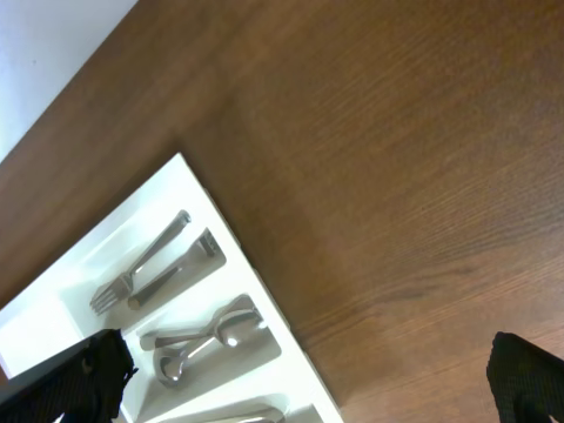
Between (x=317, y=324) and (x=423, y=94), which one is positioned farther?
(x=317, y=324)

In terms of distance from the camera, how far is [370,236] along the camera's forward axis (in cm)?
35.9

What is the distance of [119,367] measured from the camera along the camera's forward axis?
9.4 centimetres

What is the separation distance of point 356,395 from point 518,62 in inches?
13.50

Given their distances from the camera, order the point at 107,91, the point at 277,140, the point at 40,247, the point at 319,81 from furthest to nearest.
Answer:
the point at 40,247 → the point at 107,91 → the point at 277,140 → the point at 319,81

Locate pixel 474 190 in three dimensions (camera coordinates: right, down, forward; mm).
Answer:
(165, -18, 316)

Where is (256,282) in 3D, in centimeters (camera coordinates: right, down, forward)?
(-2.3, 6.6, 35.8)

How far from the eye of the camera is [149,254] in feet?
1.518

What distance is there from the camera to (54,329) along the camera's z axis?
1.653 ft

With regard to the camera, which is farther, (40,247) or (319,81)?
(40,247)

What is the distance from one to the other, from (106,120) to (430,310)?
16.62 inches

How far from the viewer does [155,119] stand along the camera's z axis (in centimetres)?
44.2

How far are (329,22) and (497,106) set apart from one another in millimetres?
165

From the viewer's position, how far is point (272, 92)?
14.93 inches

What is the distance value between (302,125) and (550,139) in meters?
0.212

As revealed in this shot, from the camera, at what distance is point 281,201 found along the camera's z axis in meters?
0.392

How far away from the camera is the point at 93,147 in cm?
48.6

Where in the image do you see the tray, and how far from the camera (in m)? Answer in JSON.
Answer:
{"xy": [210, 254], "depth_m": 0.419}
